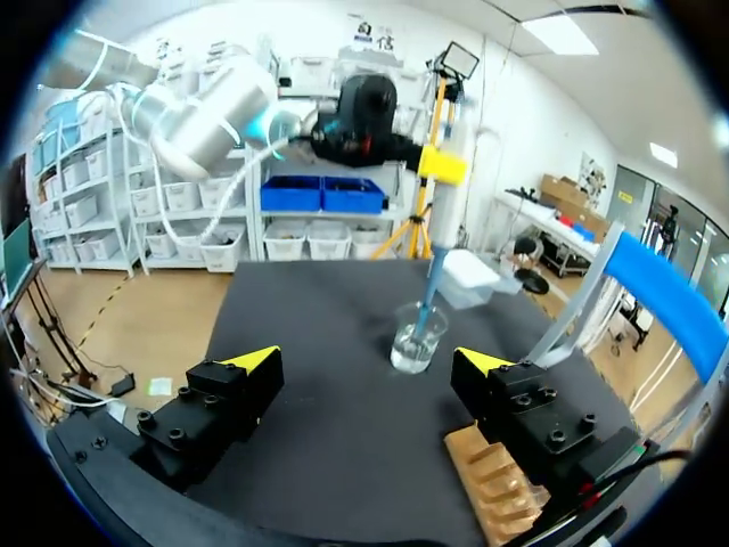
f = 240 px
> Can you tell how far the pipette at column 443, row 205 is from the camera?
~21.2 cm.
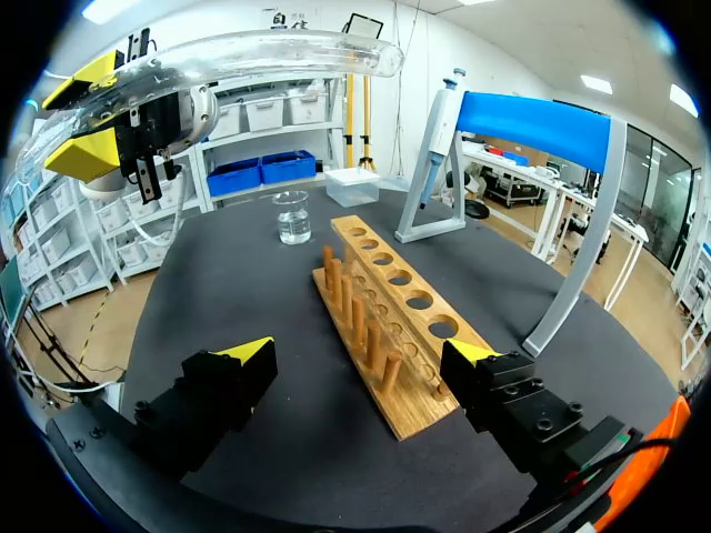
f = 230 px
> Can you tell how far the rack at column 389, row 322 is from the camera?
~24.3 cm.
